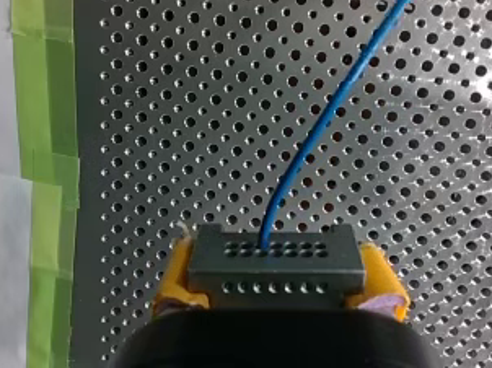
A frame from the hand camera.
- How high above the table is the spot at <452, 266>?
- ~0.00 m.
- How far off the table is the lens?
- ~0.39 m.
